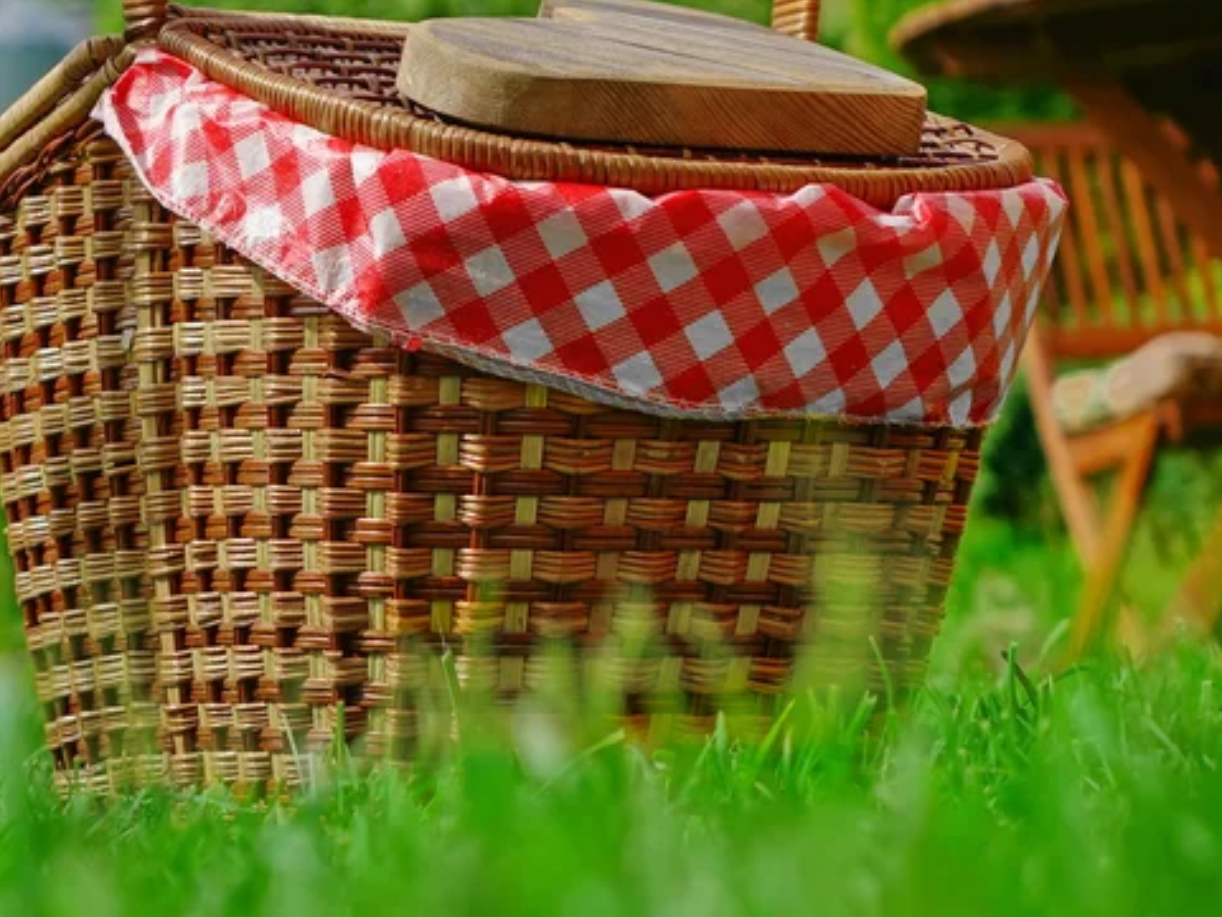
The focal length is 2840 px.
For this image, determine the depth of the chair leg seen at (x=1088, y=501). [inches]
144.9

